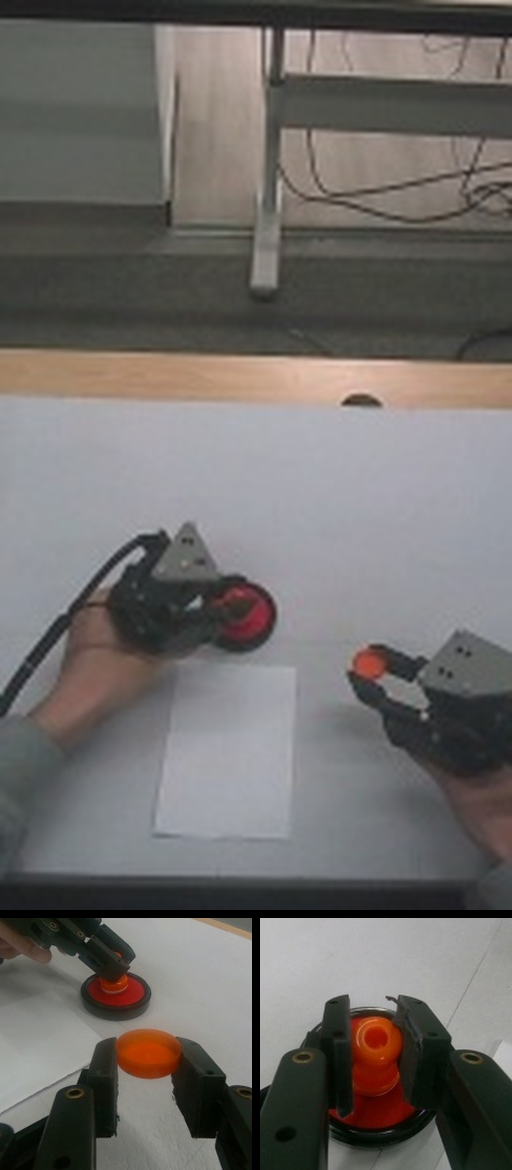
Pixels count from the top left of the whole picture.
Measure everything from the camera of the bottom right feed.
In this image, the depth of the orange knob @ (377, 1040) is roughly 0.101 meters.
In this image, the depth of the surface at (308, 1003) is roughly 0.150 meters.
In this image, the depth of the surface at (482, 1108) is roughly 0.057 meters.
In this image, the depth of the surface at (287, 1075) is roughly 0.062 meters.
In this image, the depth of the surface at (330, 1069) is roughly 0.075 meters.
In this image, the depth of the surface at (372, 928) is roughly 0.188 meters.
